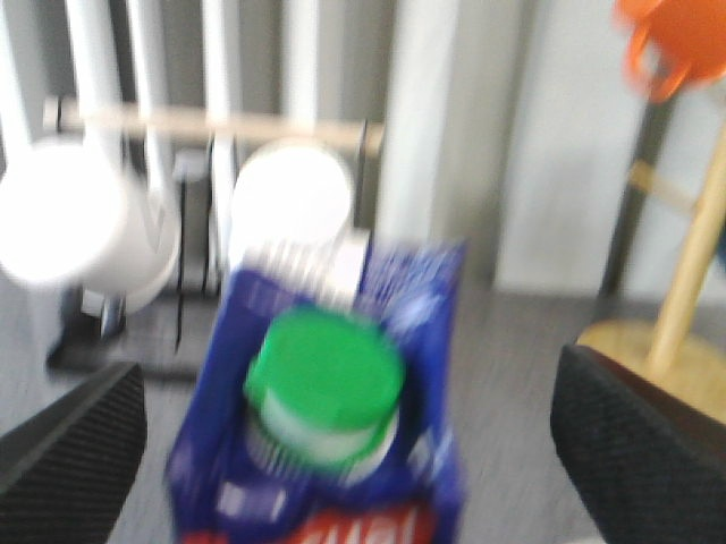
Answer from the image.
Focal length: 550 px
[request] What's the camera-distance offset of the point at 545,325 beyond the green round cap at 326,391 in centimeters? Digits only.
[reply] 40.3
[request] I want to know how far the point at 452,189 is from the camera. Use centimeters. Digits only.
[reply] 55.7
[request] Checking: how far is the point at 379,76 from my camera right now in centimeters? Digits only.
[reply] 55.5
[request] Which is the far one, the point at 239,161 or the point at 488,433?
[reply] point at 239,161
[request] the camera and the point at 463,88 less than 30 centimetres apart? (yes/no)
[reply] No.
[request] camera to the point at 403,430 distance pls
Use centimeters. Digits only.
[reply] 16.9
